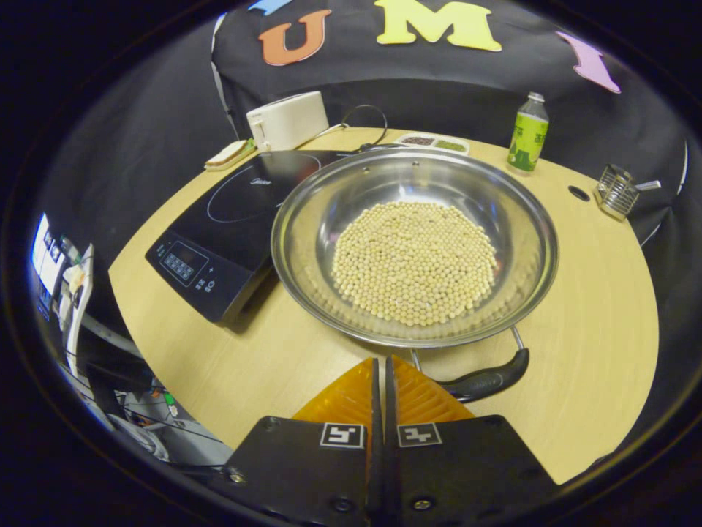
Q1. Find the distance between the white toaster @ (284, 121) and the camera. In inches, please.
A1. 17.6 inches

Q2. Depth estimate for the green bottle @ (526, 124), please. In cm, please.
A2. 25.2 centimeters

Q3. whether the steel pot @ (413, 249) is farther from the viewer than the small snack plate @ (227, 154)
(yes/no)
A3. no

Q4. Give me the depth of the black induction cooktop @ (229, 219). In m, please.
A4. 0.285 meters

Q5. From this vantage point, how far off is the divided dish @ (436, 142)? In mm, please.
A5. 437 millimeters

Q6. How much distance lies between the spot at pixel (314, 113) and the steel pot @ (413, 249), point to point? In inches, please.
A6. 22.0 inches

